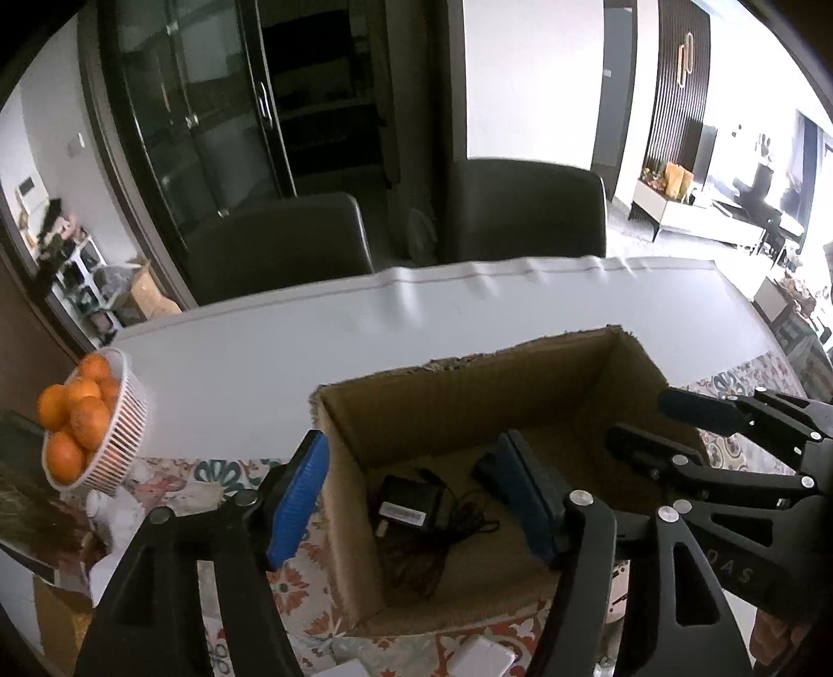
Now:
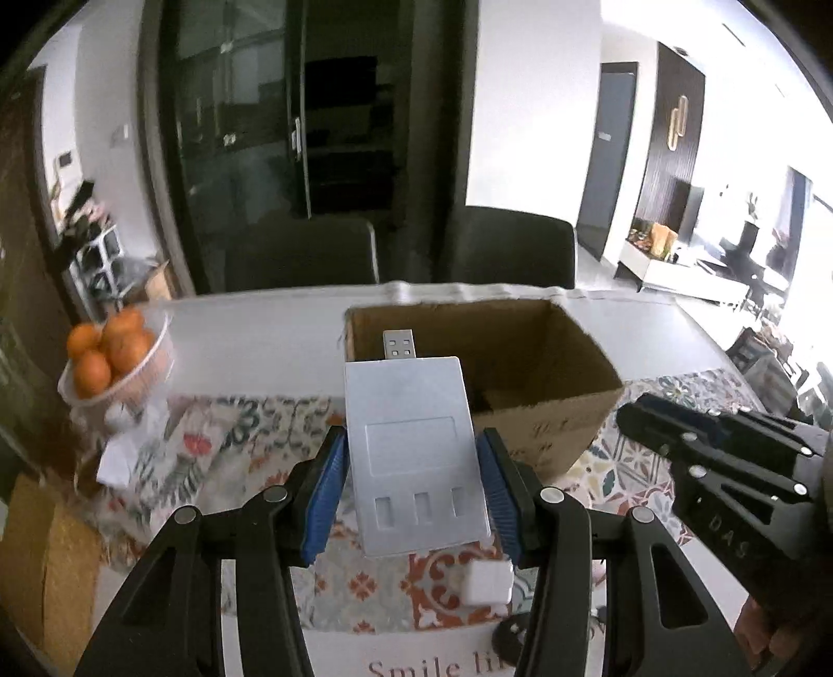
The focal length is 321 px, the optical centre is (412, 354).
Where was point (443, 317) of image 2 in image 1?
[466, 378]
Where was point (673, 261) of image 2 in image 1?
[689, 202]
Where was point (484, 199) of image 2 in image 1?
[488, 146]
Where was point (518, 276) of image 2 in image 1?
[539, 236]
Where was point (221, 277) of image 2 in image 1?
[210, 264]
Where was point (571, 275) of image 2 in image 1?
[602, 234]
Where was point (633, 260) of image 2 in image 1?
[648, 201]
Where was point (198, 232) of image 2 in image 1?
[178, 222]
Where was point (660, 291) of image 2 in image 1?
[677, 235]
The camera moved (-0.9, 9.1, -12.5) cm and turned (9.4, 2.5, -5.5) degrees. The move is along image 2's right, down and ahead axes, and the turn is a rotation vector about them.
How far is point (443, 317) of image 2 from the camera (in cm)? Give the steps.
Same point in image 1: (466, 378)
Lens distortion: small
Corrected for the turn = (466, 378) rotated by (-9.4, -2.5, 5.5) degrees = (448, 436)
Disparity in y = 436 - 317 = 119 px
Pixels from centre = 436 - 354 = 82 px
Depth = (focal length × move down - pixels from centre × move ahead) / disparity = (321 × 9.1 - 82 × (-12.5)) / 119 = (2921.1 - (-1025)) / 119 = 3946.1 / 119 = 33.2 cm
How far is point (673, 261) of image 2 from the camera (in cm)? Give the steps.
Same point in image 1: (689, 202)
Lens distortion: too large to triangulate
Depth by eye ≈ 196.2 cm
